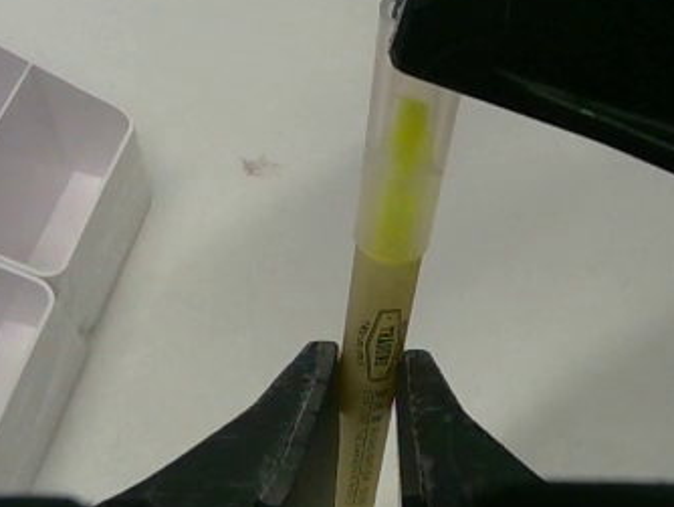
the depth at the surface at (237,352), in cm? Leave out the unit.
41.5

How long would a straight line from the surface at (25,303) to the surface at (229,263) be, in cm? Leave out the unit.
10.6

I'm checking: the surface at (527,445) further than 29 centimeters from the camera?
Yes

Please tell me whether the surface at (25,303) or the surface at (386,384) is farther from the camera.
surface at (25,303)

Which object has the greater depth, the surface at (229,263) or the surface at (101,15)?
surface at (101,15)

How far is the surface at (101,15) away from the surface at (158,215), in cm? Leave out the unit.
14.7

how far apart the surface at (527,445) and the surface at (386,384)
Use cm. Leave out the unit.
28.8

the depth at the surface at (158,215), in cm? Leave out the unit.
44.8

